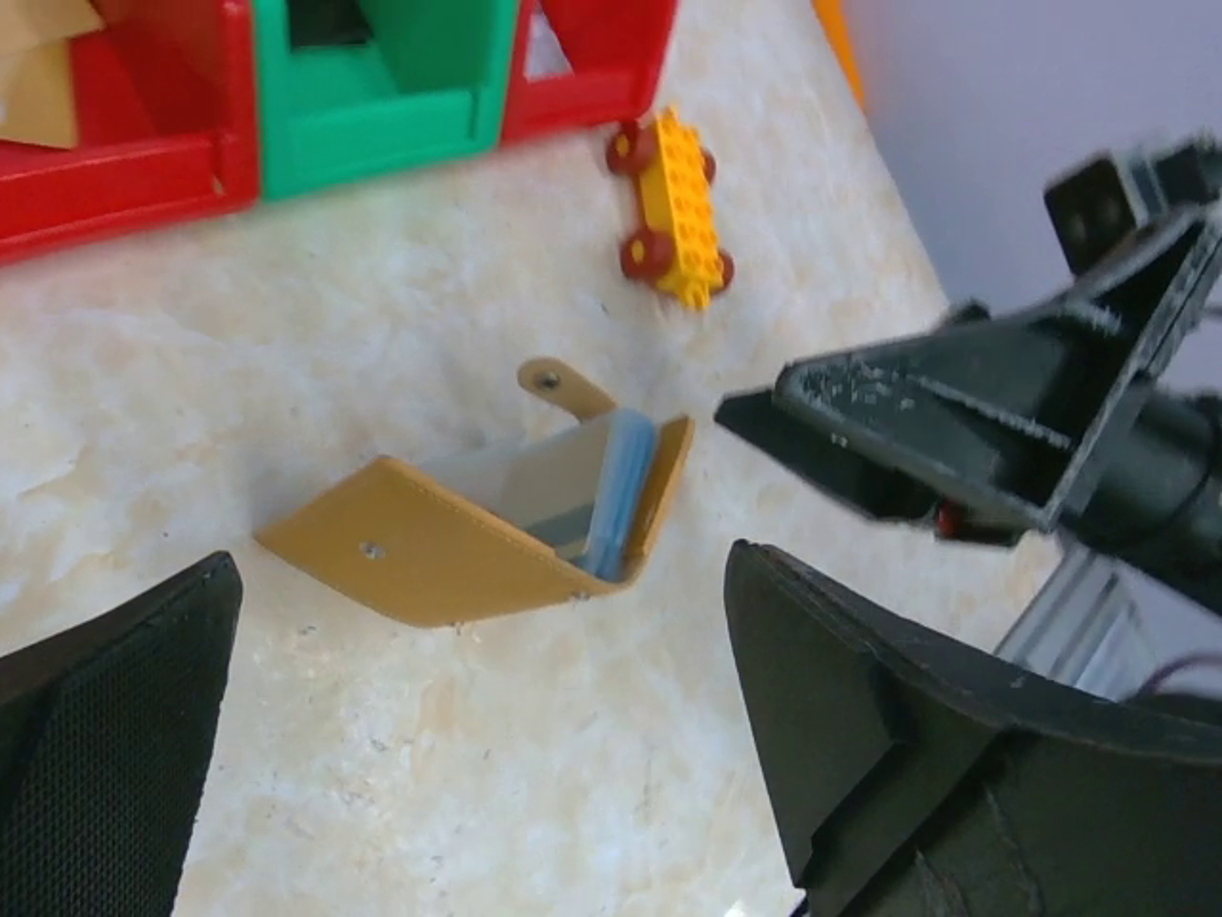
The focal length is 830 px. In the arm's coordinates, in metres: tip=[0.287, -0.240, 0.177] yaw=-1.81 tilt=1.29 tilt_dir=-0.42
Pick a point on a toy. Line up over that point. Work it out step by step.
Toy: pixel (674, 258)
Spot straight below the gripper: (234, 663)
Gap right in the image ≈ 0.194 m
Gap up in the image ≈ 0.214 m
Image right, in the arm's axes = (cos(yaw), sin(yaw)) = (cos(-1.81), sin(-1.81)) = (-0.237, -0.972)
Image up, in the arm's axes = (-sin(yaw), cos(yaw)) = (0.972, -0.237)
Move = gap right × image right + gap up × image up = 0.194 × (-0.237, -0.972) + 0.214 × (0.972, -0.237) = (0.162, -0.239) m
Target = tip + move = (0.287, -0.240) + (0.162, -0.239) = (0.449, -0.479) m
Length of the move = √(0.162² + (-0.239)²) = 0.289 m
Lined up to begin with (within 0.02 m)? 0.289 ≥ 0.02, so no
